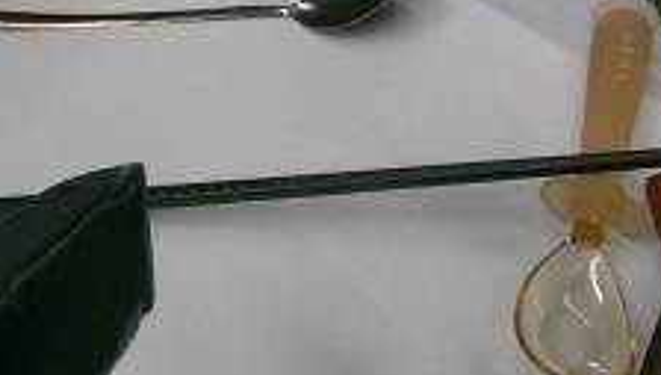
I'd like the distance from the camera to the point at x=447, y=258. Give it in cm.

Somewhere near 16.6 cm.

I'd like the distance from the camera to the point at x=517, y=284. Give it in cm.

I'd say 15.7 cm.

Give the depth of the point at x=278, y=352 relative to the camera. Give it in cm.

Its depth is about 16.0 cm.

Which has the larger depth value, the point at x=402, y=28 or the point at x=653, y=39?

That's the point at x=402, y=28.

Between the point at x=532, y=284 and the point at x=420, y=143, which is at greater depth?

My answer is the point at x=420, y=143.

